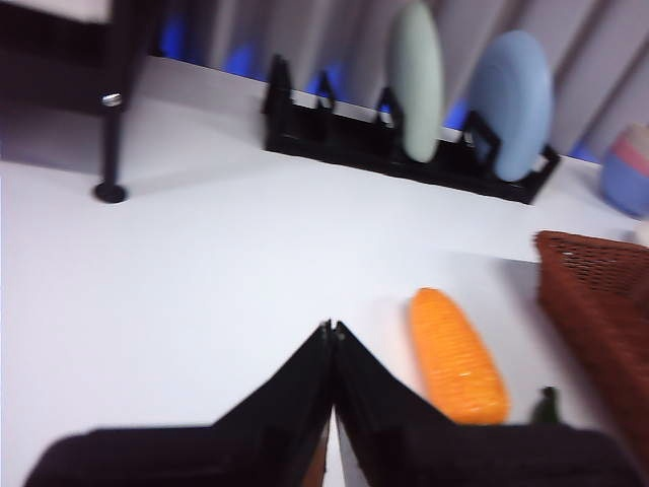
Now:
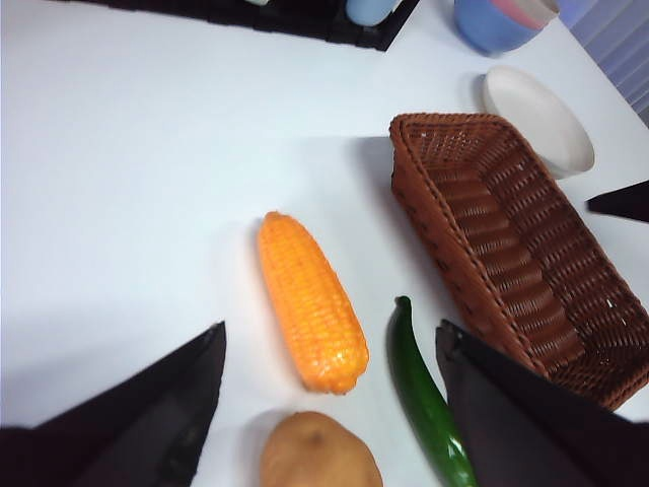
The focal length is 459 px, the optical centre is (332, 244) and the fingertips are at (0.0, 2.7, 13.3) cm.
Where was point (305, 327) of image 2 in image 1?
[448, 366]
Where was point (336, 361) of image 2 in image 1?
[477, 398]
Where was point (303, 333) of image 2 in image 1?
[446, 372]
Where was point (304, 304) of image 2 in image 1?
[448, 348]
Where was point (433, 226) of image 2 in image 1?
[582, 328]
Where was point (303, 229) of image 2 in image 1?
[451, 298]
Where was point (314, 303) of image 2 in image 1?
[458, 348]
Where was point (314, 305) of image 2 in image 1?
[457, 349]
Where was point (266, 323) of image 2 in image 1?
[412, 372]
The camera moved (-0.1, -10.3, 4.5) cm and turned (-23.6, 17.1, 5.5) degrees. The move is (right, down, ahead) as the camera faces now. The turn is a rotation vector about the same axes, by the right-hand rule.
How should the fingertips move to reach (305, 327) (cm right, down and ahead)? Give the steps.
Same point in image 1: (448, 366)
Lens distortion: small
Without the rotation = (448, 366) rotated by (23.6, -17.1, -5.5) degrees = (308, 167)
Parallax in y = 167 - 327 = -160 px
Pixels from centre = 167 - 244 = -77 px
Depth = (focal length * move down - pixels from centre * move ahead) / parallax = (459 * (-10.3) - (-77) * 4.5) / (-160) = (-4727.7 - (-346.5)) / (-160) = -4381.2 / (-160) = 27.4 cm
Right of the camera = (x - centre x) * depth / focal length = (305 - 332) * 27.4 / 459 = -1.6 cm
Down from the camera = (y - centre y) * depth / focal length = (327 - 244) * 27.4 / 459 = 5.0 cm
Offset = (right, down, depth) - fingertips = (-1.6, 5.0, 27.4) - (0.0, 2.7, 13.3) = (-1.6, 2.3, 14.1) cm
Would closing now pinch that exact spot? no
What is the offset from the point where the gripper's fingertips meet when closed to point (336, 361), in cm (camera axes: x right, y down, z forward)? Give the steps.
Same point in image 1: (477, 398)
Lens distortion: small
Without the rotation = (477, 398) rotated by (23.6, -17.1, -5.5) degrees = (335, 193)
Parallax in y = 193 - 361 = -168 px
Pixels from centre = 193 - 244 = -51 px
Depth = (focal length * move down - pixels from centre * move ahead) / parallax = (459 * (-10.3) - (-51) * 4.5) / (-168) = (-4727.7 - (-229.5)) / (-168) = -4498.2 / (-168) = 26.8 cm
Right of the camera = (x - centre x) * depth / focal length = (336 - 332) * 26.8 / 459 = 0.2 cm
Down from the camera = (y - centre y) * depth / focal length = (361 - 244) * 26.8 / 459 = 6.8 cm
Offset = (right, down, depth) - fingertips = (0.2, 6.8, 26.8) - (0.0, 2.7, 13.3) = (0.2, 4.1, 13.5) cm
Would closing now pinch that exact spot? no
